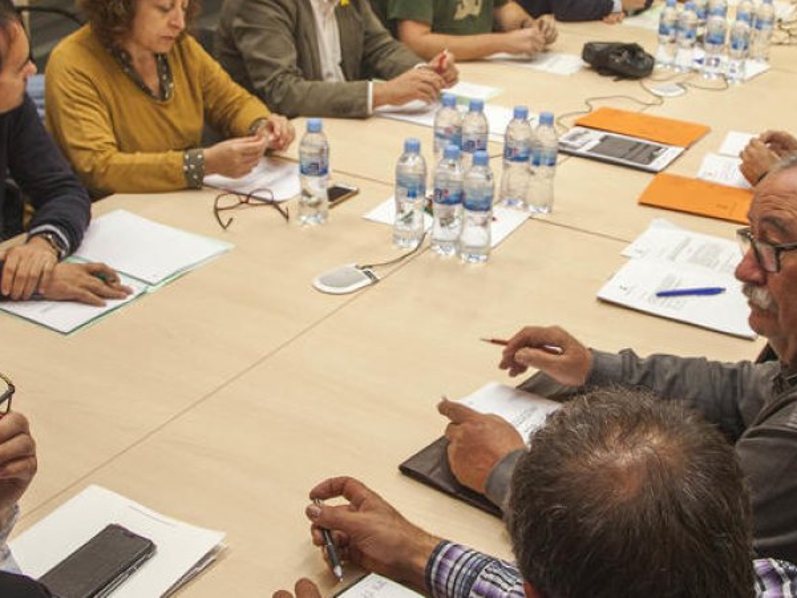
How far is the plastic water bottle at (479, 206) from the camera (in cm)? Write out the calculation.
Edge pixels: (480, 149), (474, 262)
Physical span ≈ 27.4 cm
Apparent span = sqrt((480 - 474)^2 + (262 - 149)^2) = 113 px
Focal length ≈ 1210 px
Depth = focal length * physical span / apparent span = 1210 * 27.4 / 113 = 293.4 cm
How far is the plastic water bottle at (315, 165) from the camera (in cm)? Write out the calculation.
Edge pixels: (313, 118), (313, 225)
Physical span ≈ 27.5 cm
Apparent span = 225 - 118 = 107 px
Depth = focal length * physical span / apparent span = 1210 * 27.5 / 107 = 311.0 cm
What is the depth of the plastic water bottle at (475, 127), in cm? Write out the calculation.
Edge pixels: (473, 99), (473, 155)
Physical span ≈ 15.7 cm
Apparent span = 155 - 99 = 56 px
Depth = focal length * physical span / apparent span = 1210 * 15.7 / 56 = 339.2 cm
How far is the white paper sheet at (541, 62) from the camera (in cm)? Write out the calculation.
Edge pixels: (486, 59), (582, 70)
Physical span ≈ 37.3 cm
Apparent span = sqrt((582 - 486)^2 + (70 - 59)^2) = 97 px
Depth = focal length * physical span / apparent span = 1210 * 37.3 / 97 = 465.3 cm
